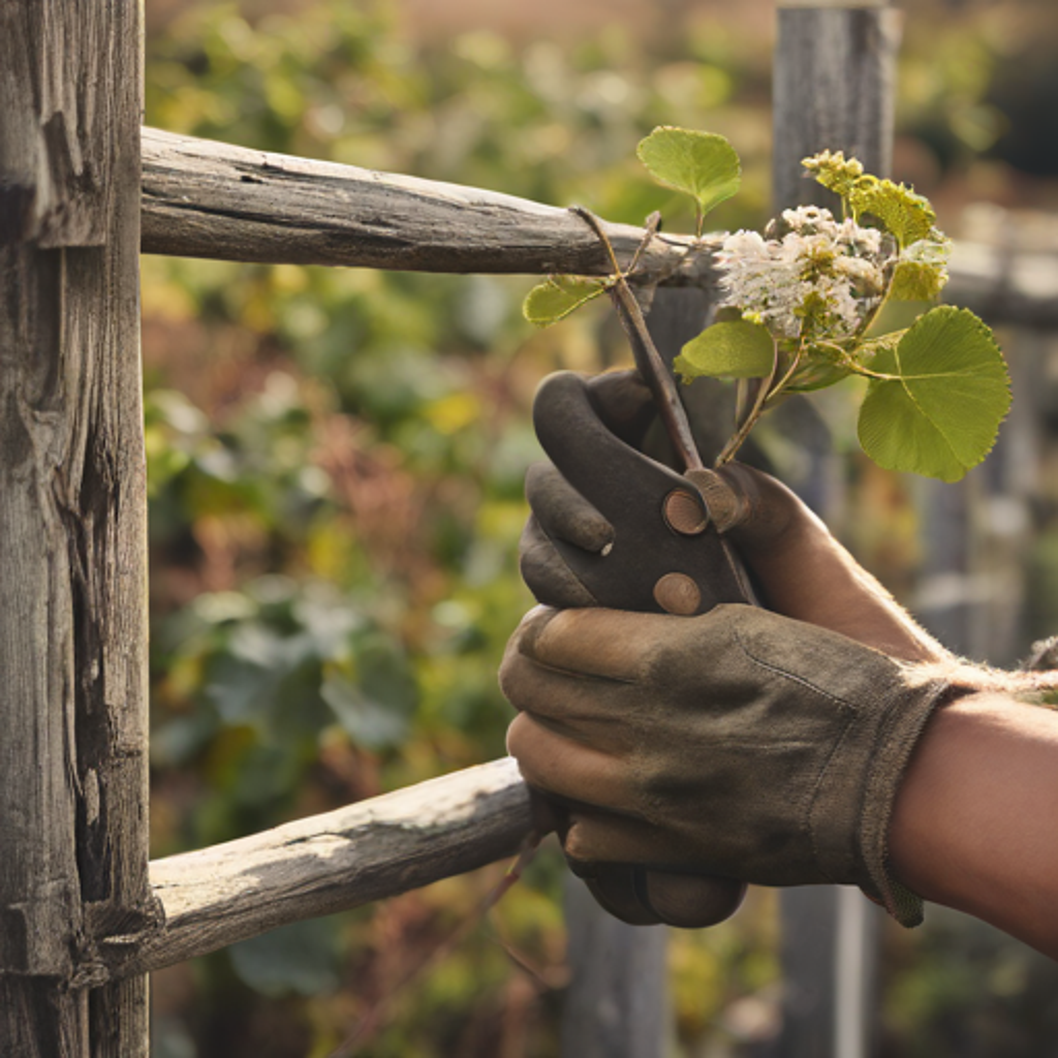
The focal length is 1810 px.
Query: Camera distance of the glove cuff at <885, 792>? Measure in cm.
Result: 50.2cm
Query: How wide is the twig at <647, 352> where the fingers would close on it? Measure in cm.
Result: 0.7cm
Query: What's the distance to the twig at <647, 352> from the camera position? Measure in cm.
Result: 56.7cm
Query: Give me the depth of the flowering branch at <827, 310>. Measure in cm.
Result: 52.1cm
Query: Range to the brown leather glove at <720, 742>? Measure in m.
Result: 0.520m
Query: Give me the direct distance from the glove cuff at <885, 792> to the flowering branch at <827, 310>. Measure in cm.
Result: 13.8cm
